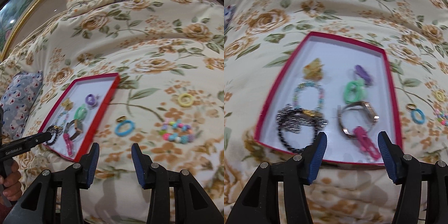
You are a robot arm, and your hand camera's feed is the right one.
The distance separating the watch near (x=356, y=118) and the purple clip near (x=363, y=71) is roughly 10.6 centimeters.
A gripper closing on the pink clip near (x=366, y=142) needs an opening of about 1.9 centimeters.
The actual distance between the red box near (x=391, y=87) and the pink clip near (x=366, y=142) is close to 12.9 centimeters.
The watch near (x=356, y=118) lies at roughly 20.2 centimeters from the camera.
